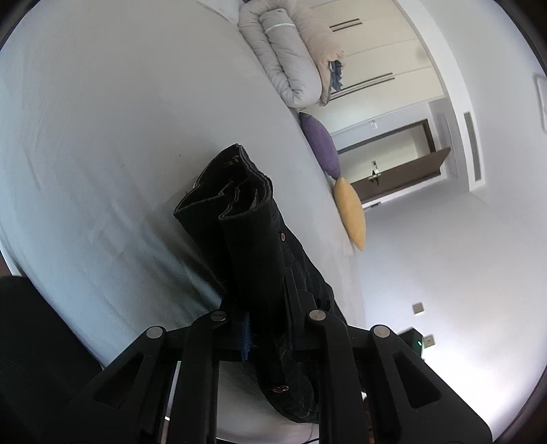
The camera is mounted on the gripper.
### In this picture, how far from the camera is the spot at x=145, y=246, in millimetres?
Somewhere near 138 millimetres.

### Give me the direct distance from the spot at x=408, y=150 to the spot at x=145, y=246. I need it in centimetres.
It's about 348.8 centimetres.

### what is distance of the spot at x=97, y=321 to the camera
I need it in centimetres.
Close to 8.6 centimetres.

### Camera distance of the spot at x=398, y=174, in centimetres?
Roughly 233.6 centimetres from the viewpoint.

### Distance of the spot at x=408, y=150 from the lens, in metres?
2.597 metres, roughly.

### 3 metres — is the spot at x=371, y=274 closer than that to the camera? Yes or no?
Yes.

